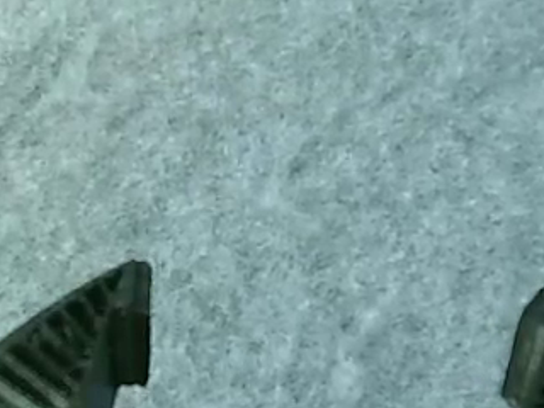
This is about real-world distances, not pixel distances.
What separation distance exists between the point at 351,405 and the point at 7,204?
3.82 inches

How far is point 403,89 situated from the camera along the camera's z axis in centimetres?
17.6

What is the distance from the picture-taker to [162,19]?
0.183 m

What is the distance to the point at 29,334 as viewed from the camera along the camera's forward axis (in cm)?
10.4

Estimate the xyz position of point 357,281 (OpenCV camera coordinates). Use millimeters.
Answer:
(19, 18, 180)

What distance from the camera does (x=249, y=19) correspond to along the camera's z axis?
180 mm

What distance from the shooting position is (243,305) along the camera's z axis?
185 millimetres

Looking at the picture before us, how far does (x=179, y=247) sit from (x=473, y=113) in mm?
75

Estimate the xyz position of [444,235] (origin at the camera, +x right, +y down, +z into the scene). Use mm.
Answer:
(38, 7, 177)

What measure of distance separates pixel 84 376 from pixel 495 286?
107mm

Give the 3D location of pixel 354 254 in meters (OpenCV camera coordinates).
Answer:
(0.019, 0.011, 0.180)

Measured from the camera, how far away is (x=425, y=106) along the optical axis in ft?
0.575

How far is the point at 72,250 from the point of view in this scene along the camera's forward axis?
190 mm

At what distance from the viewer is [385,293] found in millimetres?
180

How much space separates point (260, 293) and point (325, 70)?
0.055 metres

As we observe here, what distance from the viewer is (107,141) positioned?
0.612 feet

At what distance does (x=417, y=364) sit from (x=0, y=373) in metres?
0.108

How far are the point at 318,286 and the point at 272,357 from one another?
2.0 cm
